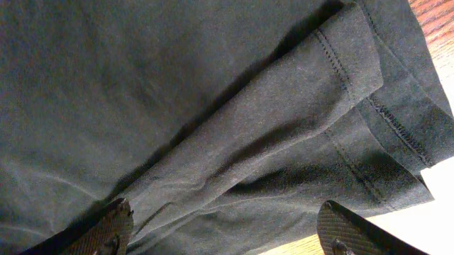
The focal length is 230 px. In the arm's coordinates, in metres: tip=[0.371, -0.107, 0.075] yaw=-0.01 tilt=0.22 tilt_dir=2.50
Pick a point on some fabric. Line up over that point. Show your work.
Fabric: pixel (229, 112)
Where the gripper would land: (244, 145)
Offset right in the image: about -0.011 m
Offset up in the image: about 0.025 m
Image right, in the arm's axes = (cos(yaw), sin(yaw)) = (cos(-0.01), sin(-0.01)) = (1.000, -0.010)
Image up, in the arm's axes = (-sin(yaw), cos(yaw)) = (0.010, 1.000)
Move = offset right * image right + offset up * image up = -0.011 * (1.000, -0.010) + 0.025 * (0.010, 1.000) = (-0.011, 0.025) m
New position = tip + move = (0.371, -0.107) + (-0.011, 0.025) = (0.360, -0.082) m
Distance to move = sqrt((-0.011)^2 + 0.025^2) = 0.027 m
Lined up already (within 0.02 m)? 0.027 >= 0.02, so no
